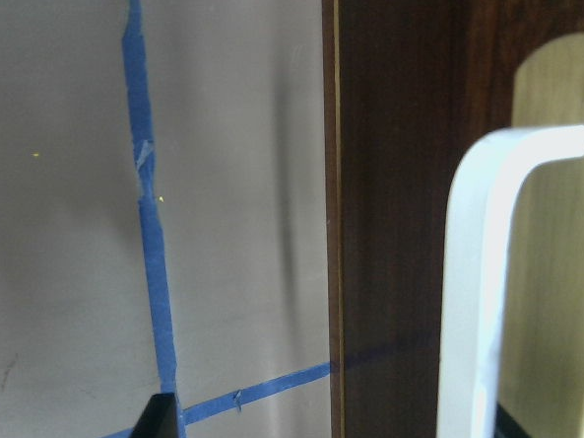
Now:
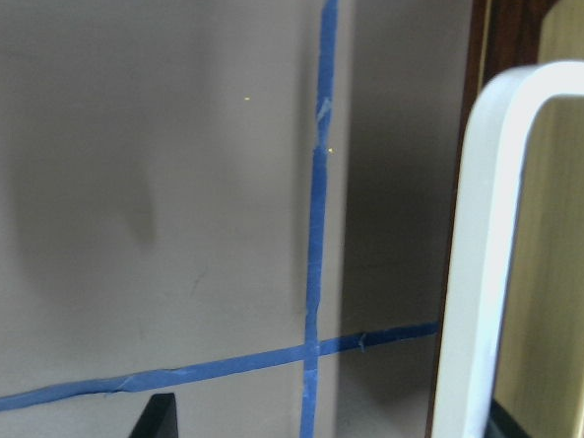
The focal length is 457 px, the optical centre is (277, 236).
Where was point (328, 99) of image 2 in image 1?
[147, 141]
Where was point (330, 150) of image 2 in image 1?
[160, 198]
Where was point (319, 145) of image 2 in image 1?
[145, 195]
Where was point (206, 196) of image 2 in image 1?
[0, 275]
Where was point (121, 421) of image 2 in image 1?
out of view
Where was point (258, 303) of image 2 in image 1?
[95, 382]
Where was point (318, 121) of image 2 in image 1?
[139, 168]
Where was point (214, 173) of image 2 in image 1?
[5, 246]
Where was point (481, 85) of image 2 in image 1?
[336, 104]
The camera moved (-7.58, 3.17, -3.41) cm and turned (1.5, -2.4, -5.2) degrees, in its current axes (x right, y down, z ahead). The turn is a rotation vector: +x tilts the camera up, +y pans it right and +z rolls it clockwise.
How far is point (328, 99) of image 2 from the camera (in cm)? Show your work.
Same point in image 1: (147, 141)
Lens distortion: small
With the camera's turn undone = (147, 141) rotated by (-1.5, 2.4, 5.2) degrees = (176, 144)
Shift in x = 176 - 328 = -152 px
Pixels from centre = 176 - 277 = -101 px
Depth = (focal length · move right - pixels from centre · move ahead) / shift = (457 · (-7.58) - (-101) · (-3.41)) / (-152) = (-3464.06 - 344.41) / (-152) = -3808.47 / (-152) = 25.1 cm
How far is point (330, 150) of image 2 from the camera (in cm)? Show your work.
Same point in image 1: (160, 198)
Lens distortion: small
With the camera's turn undone = (160, 198) rotated by (-1.5, 2.4, 5.2) degrees = (184, 201)
Shift in x = 184 - 330 = -146 px
Pixels from centre = 184 - 277 = -93 px
Depth = (focal length · move right - pixels from centre · move ahead) / shift = (457 · (-7.58) - (-93) · (-3.41)) / (-146) = (-3464.06 - 317.13) / (-146) = -3781.19 / (-146) = 25.9 cm
